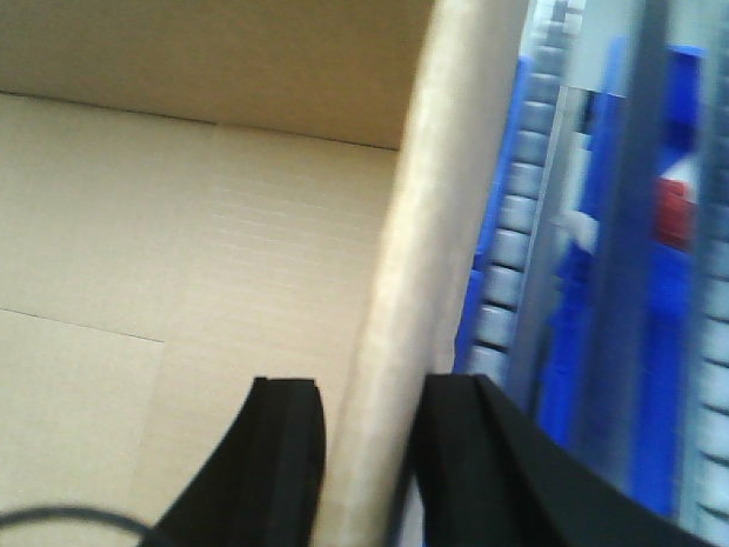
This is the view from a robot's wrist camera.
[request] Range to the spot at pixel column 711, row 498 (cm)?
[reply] Close to 38.9cm.
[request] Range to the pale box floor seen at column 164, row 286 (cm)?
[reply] Close to 33.6cm.
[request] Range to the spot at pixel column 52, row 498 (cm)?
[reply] Close to 32.4cm.
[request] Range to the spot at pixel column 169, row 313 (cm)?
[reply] Close to 33.2cm.
